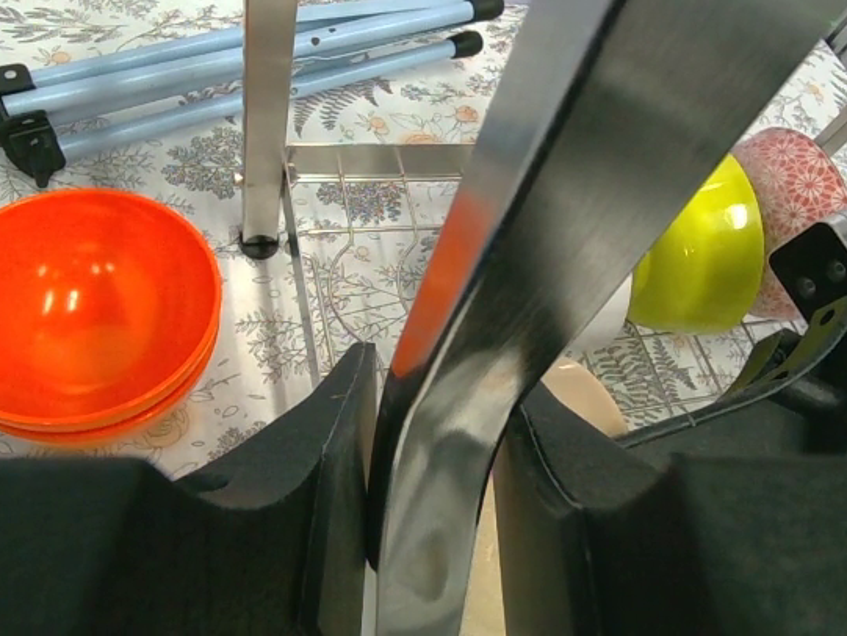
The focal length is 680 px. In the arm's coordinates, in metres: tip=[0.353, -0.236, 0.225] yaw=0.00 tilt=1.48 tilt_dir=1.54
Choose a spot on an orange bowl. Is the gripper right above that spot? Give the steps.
Orange bowl: at (71, 292)
Going straight down, the gripper lands at: (318, 554)
Error right in the image ≈ -0.127 m
Error up in the image ≈ 0.091 m
Image right, in the arm's axes = (cos(yaw), sin(yaw)) = (cos(0.00), sin(0.00)) = (1.000, 0.000)
Image up, in the arm's axes = (-sin(yaw), cos(yaw)) = (0.000, 1.000)
Move = error right × image right + error up × image up = -0.127 × (1.000, 0.000) + 0.091 × (0.000, 1.000) = (-0.127, 0.091) m
Target = tip + move = (0.353, -0.236) + (-0.127, 0.091) = (0.226, -0.145) m
Distance to move = √((-0.127)² + 0.091²) = 0.156 m
Lined up (within 0.02 m)? 0.156 ≥ 0.02, so no
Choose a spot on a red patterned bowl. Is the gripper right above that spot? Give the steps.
Red patterned bowl: at (794, 174)
Going straight down, the gripper lands at: (318, 554)
Error right in the image ≈ 0.210 m
Error up in the image ≈ 0.169 m
Image right, in the arm's axes = (cos(yaw), sin(yaw)) = (cos(0.00), sin(0.00)) = (1.000, 0.000)
Image up, in the arm's axes = (-sin(yaw), cos(yaw)) = (0.000, 1.000)
Move = error right × image right + error up × image up = 0.210 × (1.000, 0.000) + 0.169 × (0.000, 1.000) = (0.210, 0.169) m
Target = tip + move = (0.353, -0.236) + (0.210, 0.169) = (0.563, -0.067) m
Distance to move = √(0.210² + 0.169²) = 0.270 m
Lined up (within 0.02 m)? 0.270 ≥ 0.02, so no
